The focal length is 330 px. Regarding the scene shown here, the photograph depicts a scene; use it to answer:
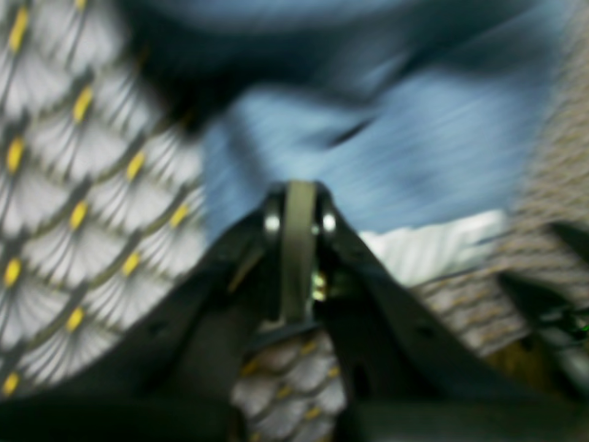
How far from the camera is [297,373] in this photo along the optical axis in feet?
0.589

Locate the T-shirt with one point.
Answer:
(382, 159)

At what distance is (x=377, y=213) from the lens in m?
0.200

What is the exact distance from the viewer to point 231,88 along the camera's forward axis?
158 millimetres

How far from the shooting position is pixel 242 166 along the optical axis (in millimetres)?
165

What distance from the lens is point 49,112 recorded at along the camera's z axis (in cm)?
12.5

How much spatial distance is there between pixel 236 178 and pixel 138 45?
6.9 cm

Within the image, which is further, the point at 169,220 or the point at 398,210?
the point at 398,210

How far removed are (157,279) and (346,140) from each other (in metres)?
0.123

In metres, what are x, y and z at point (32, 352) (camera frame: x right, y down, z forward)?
(-0.099, 0.050, 0.123)

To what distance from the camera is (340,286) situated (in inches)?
3.46

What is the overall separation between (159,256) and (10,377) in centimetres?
6.8

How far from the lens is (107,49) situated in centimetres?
13.5

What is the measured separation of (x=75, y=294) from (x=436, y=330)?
133 millimetres

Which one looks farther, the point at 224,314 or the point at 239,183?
the point at 239,183

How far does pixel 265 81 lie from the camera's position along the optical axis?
0.162m

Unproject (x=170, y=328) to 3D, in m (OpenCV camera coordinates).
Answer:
(-0.024, 0.020, 0.063)
